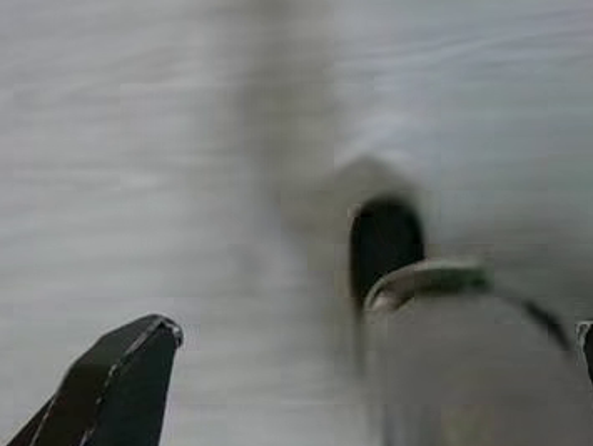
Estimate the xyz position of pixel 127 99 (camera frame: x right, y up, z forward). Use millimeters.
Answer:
(-145, 106, 605)

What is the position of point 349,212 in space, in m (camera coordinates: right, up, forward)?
(0.047, 0.008, 0.593)

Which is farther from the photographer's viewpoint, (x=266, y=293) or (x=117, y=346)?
(x=266, y=293)

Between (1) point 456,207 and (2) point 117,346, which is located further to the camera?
(1) point 456,207

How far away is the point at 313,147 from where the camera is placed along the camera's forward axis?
0.59 m

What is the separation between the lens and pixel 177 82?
0.60m

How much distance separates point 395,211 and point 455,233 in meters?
0.06

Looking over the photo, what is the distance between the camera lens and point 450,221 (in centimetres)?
57.5

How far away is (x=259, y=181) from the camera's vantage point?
598 millimetres

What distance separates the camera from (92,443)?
75 millimetres

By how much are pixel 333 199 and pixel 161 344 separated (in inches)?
19.44

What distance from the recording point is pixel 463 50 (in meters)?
0.56

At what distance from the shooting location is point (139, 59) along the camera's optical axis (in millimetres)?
599

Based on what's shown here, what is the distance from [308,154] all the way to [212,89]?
0.10 m

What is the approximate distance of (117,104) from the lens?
0.61 m

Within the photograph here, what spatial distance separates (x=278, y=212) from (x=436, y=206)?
13.7 cm

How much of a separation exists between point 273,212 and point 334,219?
54 mm

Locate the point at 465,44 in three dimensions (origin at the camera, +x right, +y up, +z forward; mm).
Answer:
(140, 147, 565)

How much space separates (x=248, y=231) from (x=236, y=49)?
15.5 cm

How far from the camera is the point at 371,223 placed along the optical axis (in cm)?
58.3

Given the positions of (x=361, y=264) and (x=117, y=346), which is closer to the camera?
(x=117, y=346)
